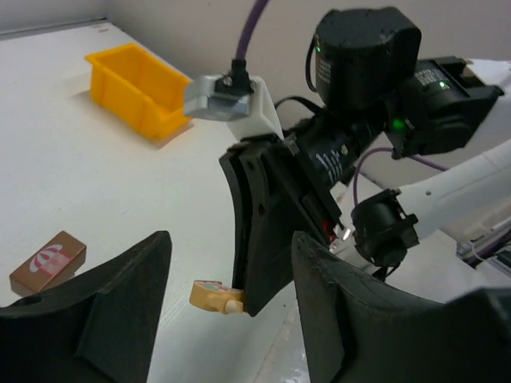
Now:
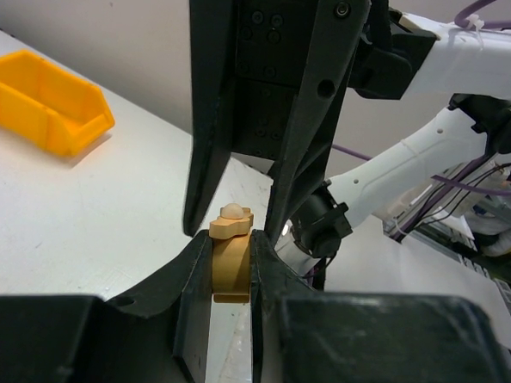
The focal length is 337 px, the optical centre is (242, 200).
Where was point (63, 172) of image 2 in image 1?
[150, 153]
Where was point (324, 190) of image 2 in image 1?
[393, 200]
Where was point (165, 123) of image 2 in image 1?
hidden
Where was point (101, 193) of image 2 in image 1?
[179, 175]
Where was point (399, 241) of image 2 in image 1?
[473, 266]
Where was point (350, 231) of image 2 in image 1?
[417, 243]
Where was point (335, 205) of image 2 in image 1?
[404, 216]
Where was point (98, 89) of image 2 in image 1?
[188, 82]
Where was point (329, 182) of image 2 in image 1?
[398, 192]
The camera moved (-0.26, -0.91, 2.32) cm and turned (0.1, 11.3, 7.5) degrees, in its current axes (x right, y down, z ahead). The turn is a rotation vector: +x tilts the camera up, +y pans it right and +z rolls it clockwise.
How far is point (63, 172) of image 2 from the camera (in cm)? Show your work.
In image 1: (150, 153)
Lens distortion: small
With the camera's turn undone = (150, 153) rotated by (-0.1, -11.3, -7.5) degrees = (68, 168)
Disparity in x = 68 - 63 = 5 px, too small to triangulate
Depth ~ 51.0 cm
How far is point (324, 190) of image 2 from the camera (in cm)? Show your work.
In image 1: (393, 200)
Lens distortion: small
With the camera's turn undone = (393, 200) rotated by (-0.1, -11.3, -7.5) degrees = (318, 186)
Disparity in x = 318 - 324 = -6 px, too small to triangulate
Depth ~ 45.4 cm
